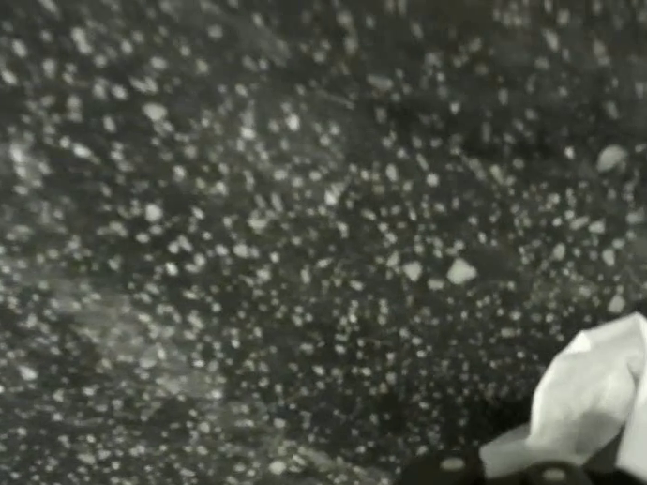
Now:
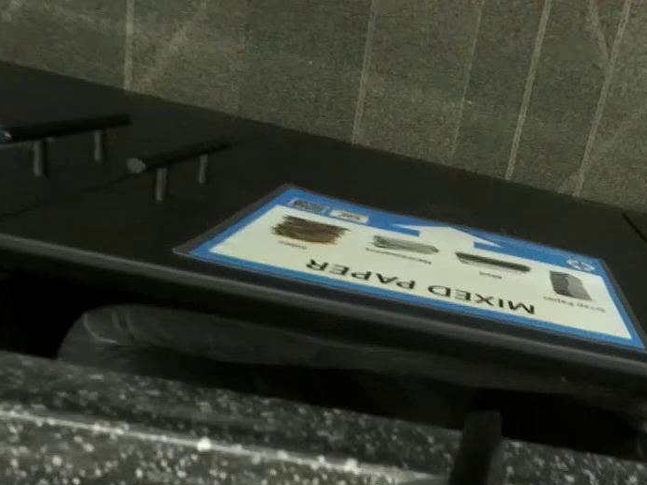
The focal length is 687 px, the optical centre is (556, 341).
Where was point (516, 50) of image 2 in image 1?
out of view
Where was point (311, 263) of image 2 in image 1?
out of view
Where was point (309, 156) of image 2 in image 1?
out of view
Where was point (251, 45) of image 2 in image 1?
out of view
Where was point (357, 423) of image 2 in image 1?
moved
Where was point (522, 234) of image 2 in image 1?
out of view
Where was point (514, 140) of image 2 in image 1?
out of view
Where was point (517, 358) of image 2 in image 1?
out of view
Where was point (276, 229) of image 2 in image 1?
out of view
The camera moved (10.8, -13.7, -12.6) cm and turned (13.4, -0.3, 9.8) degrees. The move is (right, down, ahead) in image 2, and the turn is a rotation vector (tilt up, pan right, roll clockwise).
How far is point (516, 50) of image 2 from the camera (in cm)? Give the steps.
In image 1: out of view, so can't triangulate
Estimated depth ≈ 97.8 cm
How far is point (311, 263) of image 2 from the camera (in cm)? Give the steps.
In image 1: out of view, so can't triangulate
Estimated depth ≈ 43.4 cm
